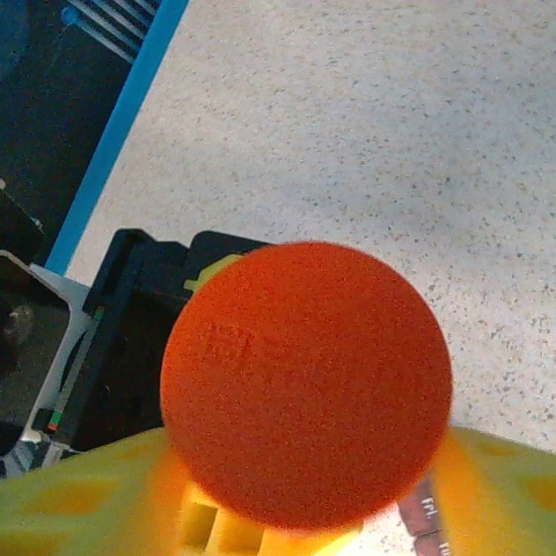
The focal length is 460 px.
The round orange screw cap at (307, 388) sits 27 mm from the gripper's fingertips.
